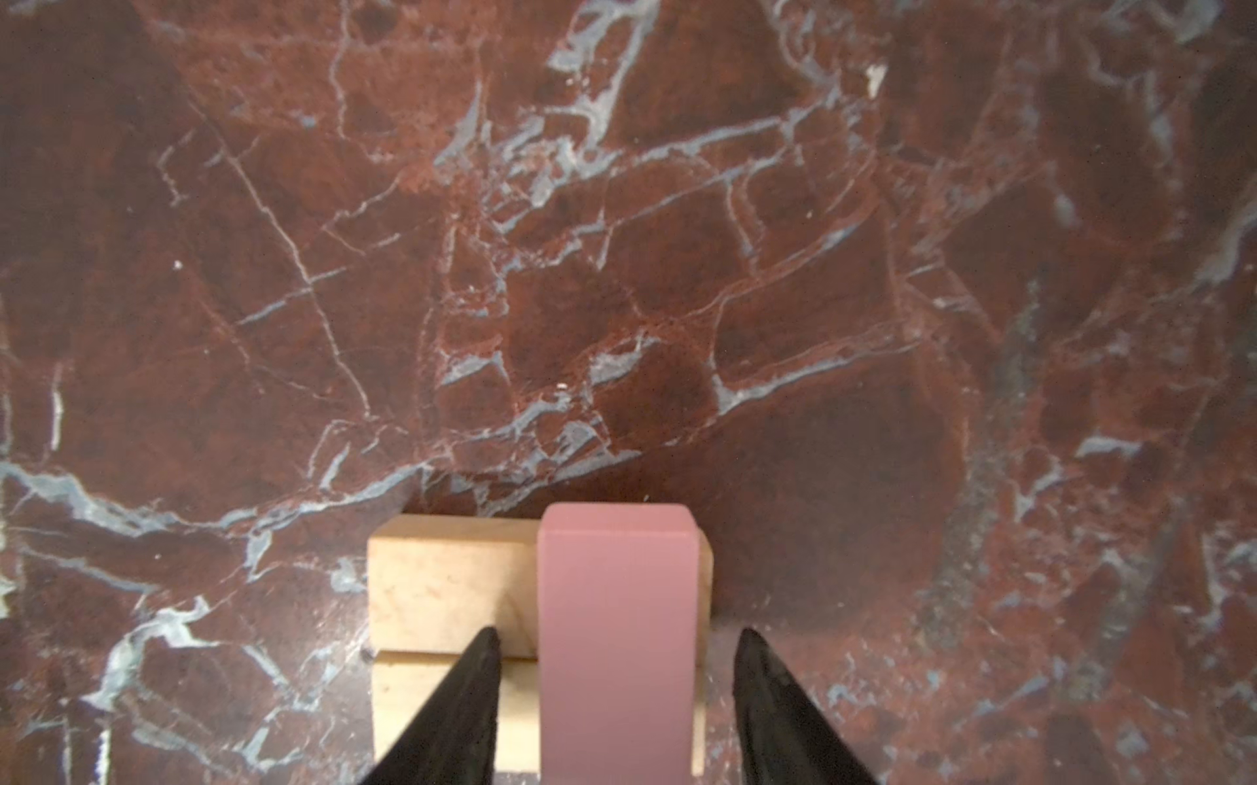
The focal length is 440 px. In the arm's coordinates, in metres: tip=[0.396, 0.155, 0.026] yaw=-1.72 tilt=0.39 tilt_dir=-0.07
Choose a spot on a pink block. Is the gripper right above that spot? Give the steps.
Pink block: at (617, 554)
Where the gripper would land: (607, 649)
Error right in the picture ~ 0.001 m
Error up in the picture ~ 0.024 m
Picture right, in the arm's axes = (cos(yaw), sin(yaw)) = (cos(-1.72), sin(-1.72)) = (-0.149, -0.989)
Picture up, in the arm's axes = (-sin(yaw), cos(yaw)) = (0.989, -0.149)
Move = error right * picture right + error up * picture up = 0.001 * (-0.149, -0.989) + 0.024 * (0.989, -0.149) = (0.024, -0.005) m
New position = tip + move = (0.396, 0.155) + (0.024, -0.005) = (0.420, 0.150) m
Distance to move = sqrt(0.024**2 + (-0.005)**2) = 0.025 m
Lined up (within 0.02 m)? 0.025 >= 0.02, so no
